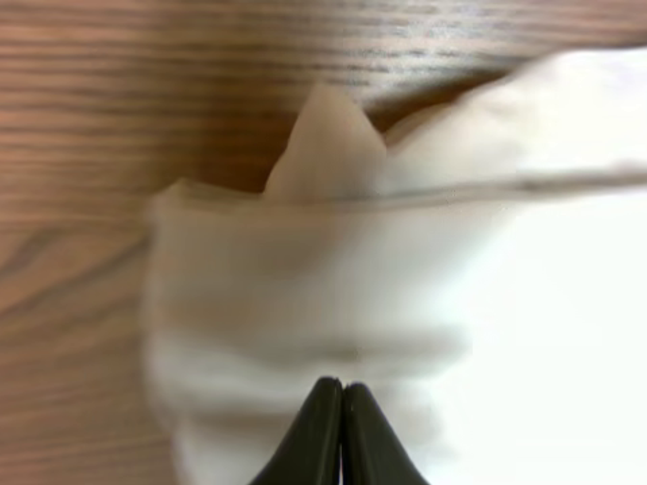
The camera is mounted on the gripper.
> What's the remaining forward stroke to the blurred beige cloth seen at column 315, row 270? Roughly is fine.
It's 0.04 m.
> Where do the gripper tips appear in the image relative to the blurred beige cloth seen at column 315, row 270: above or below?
The gripper tips appear below the blurred beige cloth seen at column 315, row 270 in the image.
